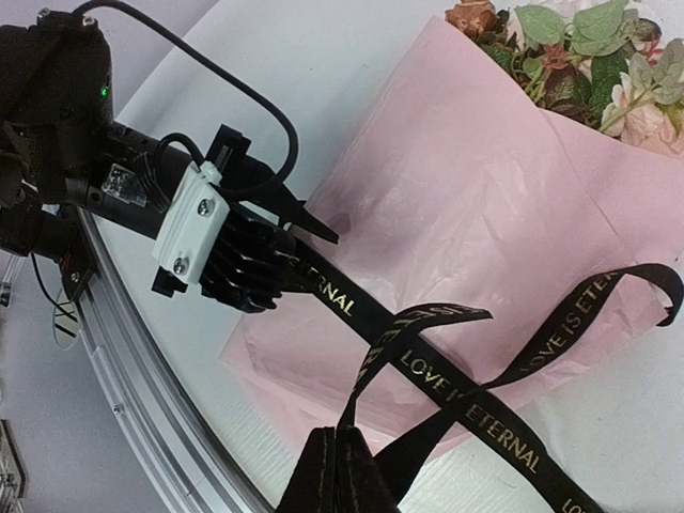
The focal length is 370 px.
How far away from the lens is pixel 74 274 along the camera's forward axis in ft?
1.352

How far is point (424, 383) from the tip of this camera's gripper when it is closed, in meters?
0.133

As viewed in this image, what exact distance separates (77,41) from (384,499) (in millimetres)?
191

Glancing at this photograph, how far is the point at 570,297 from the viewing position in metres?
0.191

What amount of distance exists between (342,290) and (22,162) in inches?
8.75

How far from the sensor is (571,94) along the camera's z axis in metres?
0.208

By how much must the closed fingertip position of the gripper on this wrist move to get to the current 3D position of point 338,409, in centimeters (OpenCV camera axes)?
(0.0, 4.6, 12.8)

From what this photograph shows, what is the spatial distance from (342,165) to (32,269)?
618 mm

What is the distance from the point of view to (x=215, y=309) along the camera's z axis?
33.0 centimetres

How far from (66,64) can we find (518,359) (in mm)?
281

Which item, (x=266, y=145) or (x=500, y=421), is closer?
(x=500, y=421)

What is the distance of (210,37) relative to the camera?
49.1cm

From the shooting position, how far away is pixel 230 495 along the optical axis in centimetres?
25.9

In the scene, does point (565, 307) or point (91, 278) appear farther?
point (91, 278)

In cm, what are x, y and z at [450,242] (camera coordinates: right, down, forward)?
(7.5, -1.0, 23.1)

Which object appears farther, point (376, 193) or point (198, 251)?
point (376, 193)

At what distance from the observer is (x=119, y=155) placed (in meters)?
0.176

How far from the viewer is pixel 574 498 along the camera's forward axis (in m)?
0.169

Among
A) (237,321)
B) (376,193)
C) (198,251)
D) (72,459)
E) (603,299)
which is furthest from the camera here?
(72,459)

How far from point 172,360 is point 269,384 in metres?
0.141

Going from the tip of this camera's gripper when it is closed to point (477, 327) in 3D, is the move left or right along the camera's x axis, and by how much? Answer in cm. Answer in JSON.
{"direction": "right", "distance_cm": 8.6}

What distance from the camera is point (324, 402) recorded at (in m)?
0.229

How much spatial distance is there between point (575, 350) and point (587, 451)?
0.078 m

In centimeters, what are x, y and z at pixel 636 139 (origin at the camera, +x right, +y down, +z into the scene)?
(21.4, -8.3, 19.1)

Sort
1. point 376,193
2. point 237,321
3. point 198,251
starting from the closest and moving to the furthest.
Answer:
point 198,251 < point 376,193 < point 237,321

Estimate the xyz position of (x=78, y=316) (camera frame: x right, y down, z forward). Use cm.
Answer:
(-34.2, 8.0, 40.8)

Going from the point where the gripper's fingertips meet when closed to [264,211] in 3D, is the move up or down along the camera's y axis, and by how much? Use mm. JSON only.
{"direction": "up", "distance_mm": 78}
